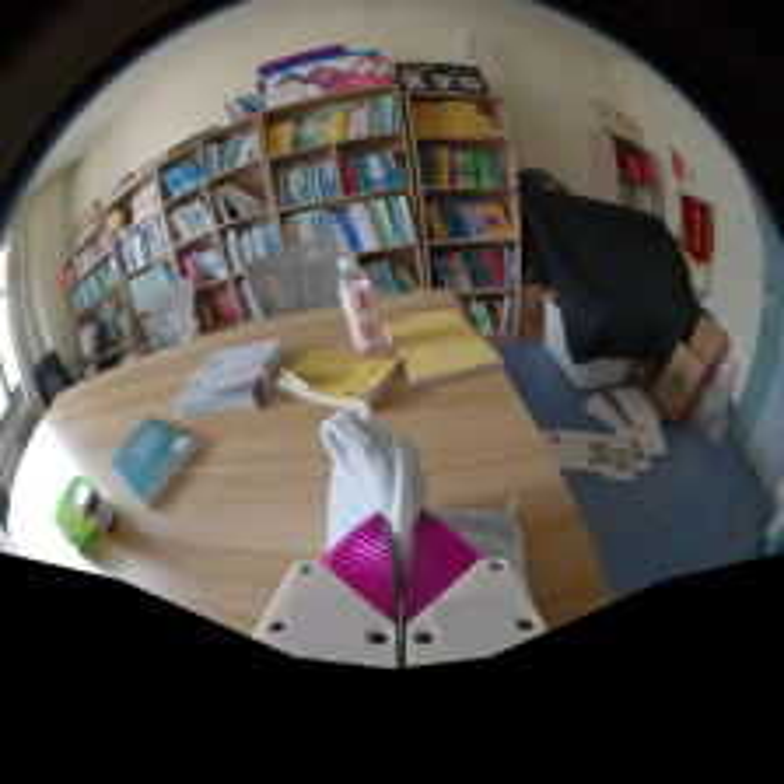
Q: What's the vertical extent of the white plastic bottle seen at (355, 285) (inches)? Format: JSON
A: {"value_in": 7.6}
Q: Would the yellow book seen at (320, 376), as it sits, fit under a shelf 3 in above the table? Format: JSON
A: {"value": true}
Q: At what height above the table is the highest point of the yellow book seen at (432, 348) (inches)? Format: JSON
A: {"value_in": 0.7}
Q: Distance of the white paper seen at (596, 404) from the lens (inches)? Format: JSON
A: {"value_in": 54.6}
